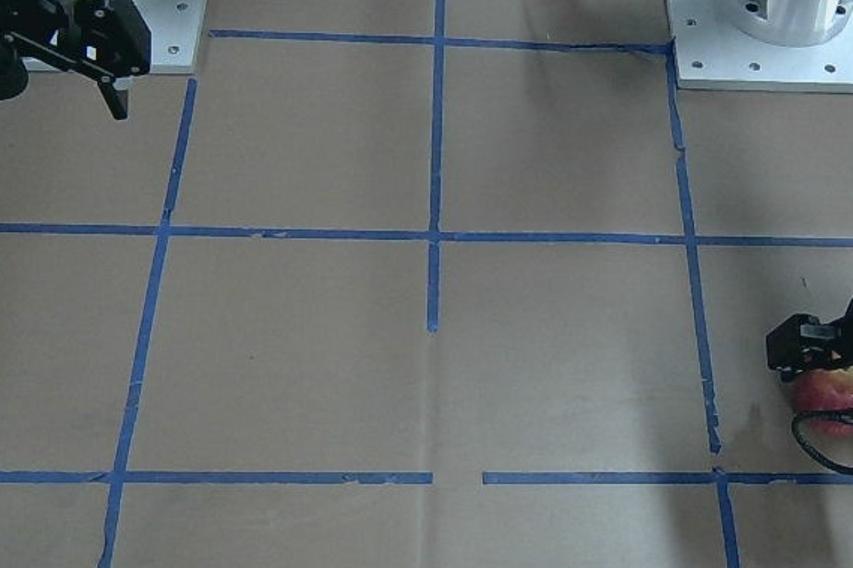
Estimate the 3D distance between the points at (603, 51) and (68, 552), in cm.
69.7
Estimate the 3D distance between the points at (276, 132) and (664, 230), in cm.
39.2
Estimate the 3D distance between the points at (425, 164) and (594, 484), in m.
0.360
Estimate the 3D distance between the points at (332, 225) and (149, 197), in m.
0.176
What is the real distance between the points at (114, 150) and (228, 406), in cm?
30.1
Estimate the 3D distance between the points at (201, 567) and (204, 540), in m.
0.024
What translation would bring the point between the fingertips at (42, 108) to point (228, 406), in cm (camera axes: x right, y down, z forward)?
4.6, 20.0, 24.4
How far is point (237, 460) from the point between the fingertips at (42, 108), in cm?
33.5
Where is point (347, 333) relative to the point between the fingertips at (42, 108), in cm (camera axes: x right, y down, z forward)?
14.0, 13.9, 27.9
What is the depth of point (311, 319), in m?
0.923
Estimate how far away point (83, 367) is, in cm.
89.0
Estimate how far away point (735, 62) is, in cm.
108.3
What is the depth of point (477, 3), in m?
1.120
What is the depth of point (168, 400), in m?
0.876
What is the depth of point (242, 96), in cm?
104.0
